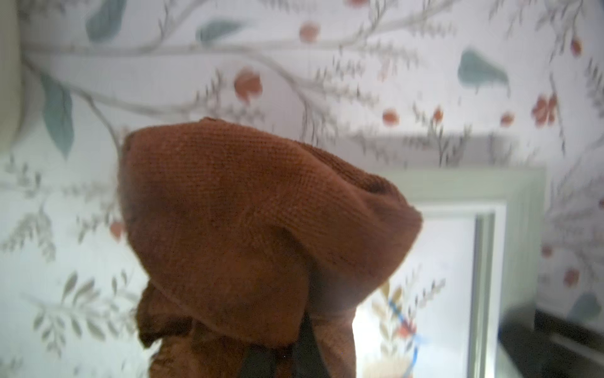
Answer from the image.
What's the distance to the spot at pixel (x=437, y=230) from the camera position?
11.0 cm

Estimate, in the real 3D scene, the distance from the spot at pixel (x=497, y=192) to the spot at pixel (x=115, y=287).
20.4 cm

How distant is the spot at pixel (x=520, y=331) from the spot at pixel (x=437, y=230)?
7.0 cm

Report the depth value at the spot at pixel (x=120, y=48).
9.9 cm

Let me know the depth of the spot at pixel (x=497, y=192).
10.9 cm

